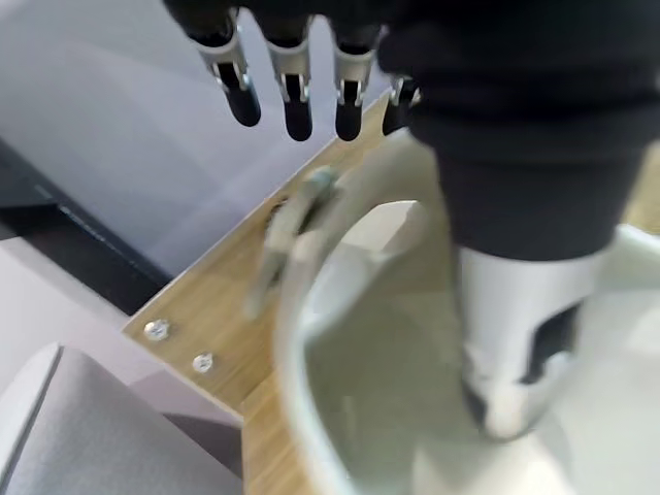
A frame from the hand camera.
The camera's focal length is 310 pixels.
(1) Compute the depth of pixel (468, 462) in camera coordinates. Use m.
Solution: 0.101 meters
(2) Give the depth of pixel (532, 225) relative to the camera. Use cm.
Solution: 4.6 centimeters
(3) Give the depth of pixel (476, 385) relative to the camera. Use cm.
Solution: 6.6 centimeters
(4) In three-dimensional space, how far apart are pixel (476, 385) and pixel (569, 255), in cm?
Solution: 3.5 centimeters
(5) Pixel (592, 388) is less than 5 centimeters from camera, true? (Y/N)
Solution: N
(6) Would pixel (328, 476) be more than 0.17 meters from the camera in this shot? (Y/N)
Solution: N
